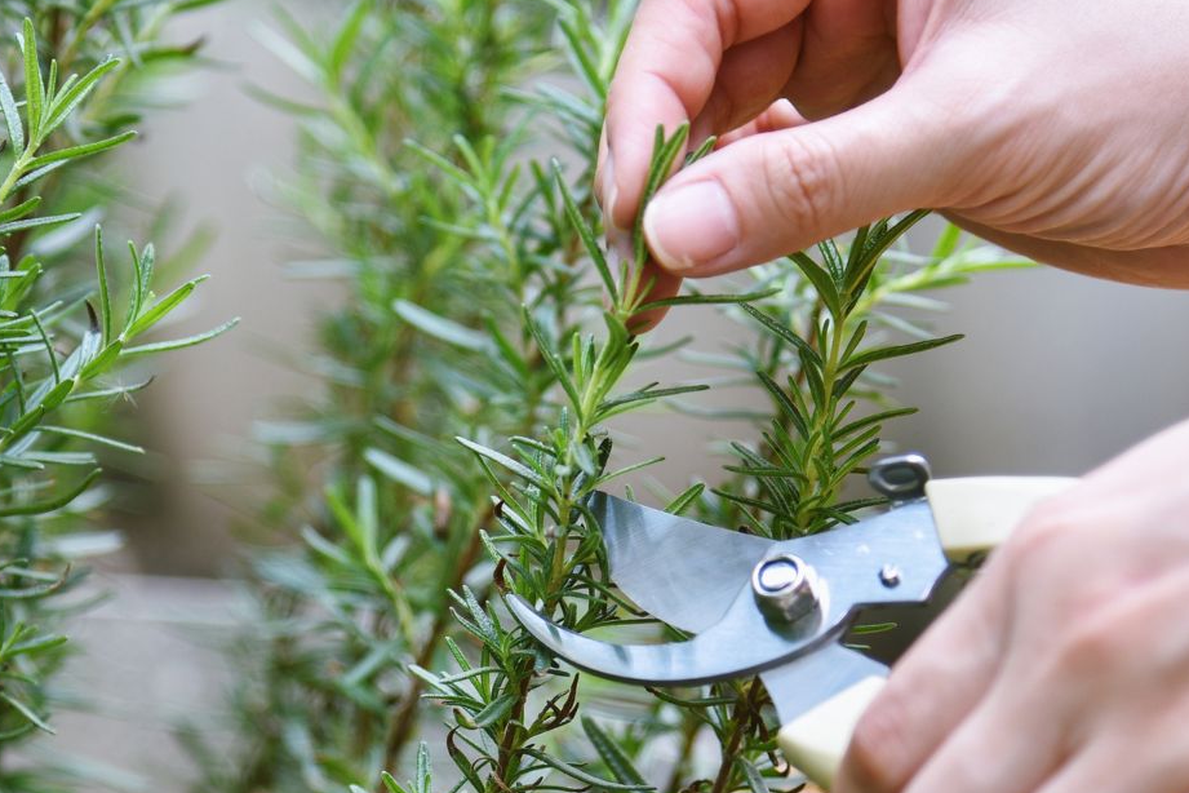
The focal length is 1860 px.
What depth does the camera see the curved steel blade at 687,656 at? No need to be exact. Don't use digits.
thirty-six centimetres
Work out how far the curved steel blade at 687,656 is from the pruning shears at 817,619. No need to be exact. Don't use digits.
three centimetres
